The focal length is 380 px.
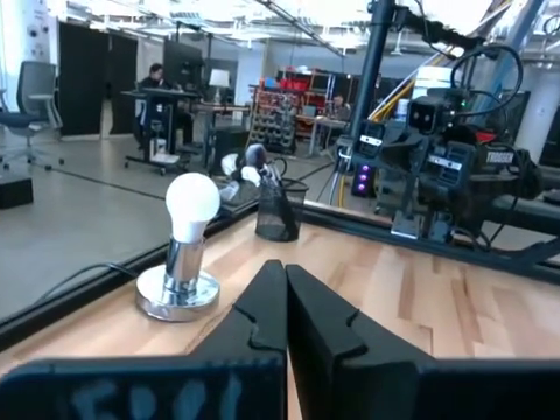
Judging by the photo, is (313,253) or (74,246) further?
(74,246)

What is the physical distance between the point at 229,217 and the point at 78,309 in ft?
0.79

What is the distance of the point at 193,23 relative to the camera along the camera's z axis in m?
3.69

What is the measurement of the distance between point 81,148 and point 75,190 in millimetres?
1036

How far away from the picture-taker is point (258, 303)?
0.255 ft

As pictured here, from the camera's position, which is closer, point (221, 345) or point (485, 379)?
point (485, 379)

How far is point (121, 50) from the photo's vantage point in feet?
12.43

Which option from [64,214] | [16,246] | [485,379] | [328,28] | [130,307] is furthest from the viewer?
[328,28]

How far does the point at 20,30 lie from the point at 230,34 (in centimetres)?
188.4

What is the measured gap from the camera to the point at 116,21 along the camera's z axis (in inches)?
145.97

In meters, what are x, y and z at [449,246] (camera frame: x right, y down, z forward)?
(0.226, 0.049, 0.520)

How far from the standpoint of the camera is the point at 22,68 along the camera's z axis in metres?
3.11

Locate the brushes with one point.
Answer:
(253, 163)

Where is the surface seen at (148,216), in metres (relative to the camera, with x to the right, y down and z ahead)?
(-0.826, 0.041, 2.321)

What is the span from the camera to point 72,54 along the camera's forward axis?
3419mm

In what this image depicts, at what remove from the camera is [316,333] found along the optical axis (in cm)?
7.1

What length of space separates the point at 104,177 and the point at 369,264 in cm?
279.5

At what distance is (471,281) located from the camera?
446mm
